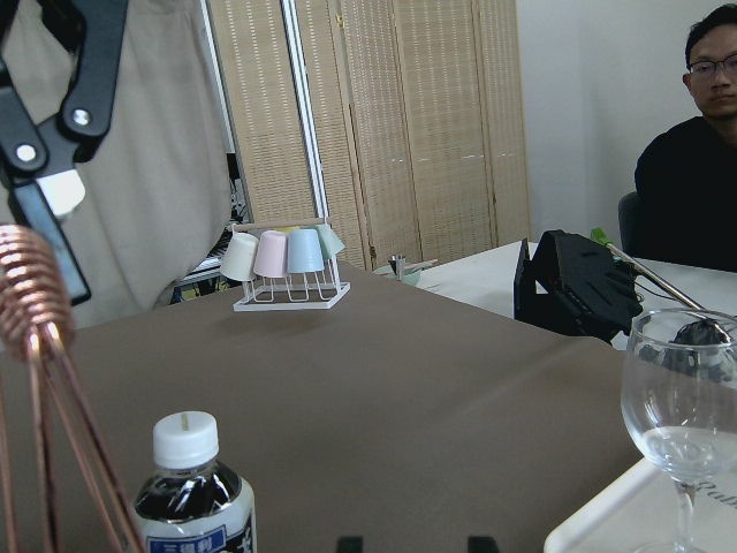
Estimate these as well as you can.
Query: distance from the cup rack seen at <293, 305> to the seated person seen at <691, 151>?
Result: roughly 109.2 cm
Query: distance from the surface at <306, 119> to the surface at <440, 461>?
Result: roughly 100.4 cm
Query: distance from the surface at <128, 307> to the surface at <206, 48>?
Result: roughly 90.8 cm
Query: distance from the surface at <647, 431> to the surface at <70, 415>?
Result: roughly 31.4 cm
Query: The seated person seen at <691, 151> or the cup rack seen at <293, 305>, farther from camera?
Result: the seated person
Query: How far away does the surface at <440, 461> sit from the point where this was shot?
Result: roughly 55.5 cm
